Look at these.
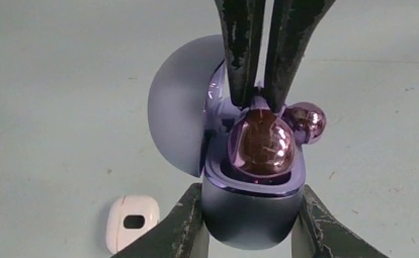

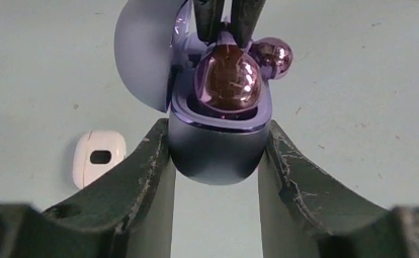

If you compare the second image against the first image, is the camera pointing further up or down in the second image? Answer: down
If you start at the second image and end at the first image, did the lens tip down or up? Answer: up
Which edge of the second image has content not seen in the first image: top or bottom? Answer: bottom
